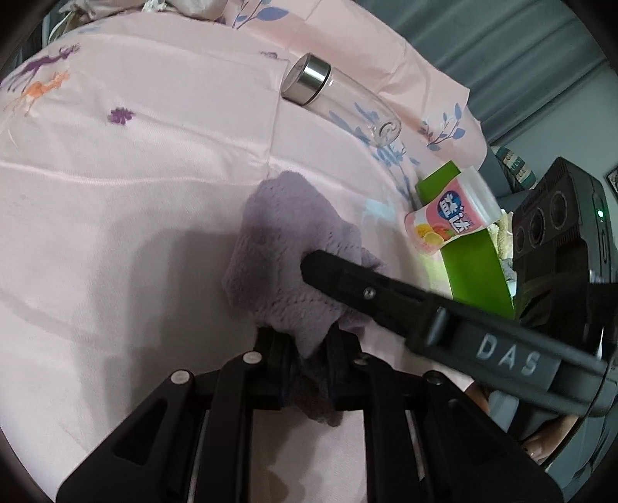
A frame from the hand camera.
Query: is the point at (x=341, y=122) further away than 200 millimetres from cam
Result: yes
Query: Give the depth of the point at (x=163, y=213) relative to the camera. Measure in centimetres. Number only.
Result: 10.9
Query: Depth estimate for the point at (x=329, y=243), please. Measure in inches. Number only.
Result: 4.3
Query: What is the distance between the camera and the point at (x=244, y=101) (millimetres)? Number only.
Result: 189
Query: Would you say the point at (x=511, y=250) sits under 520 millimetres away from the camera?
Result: yes
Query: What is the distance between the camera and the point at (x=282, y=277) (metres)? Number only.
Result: 0.094
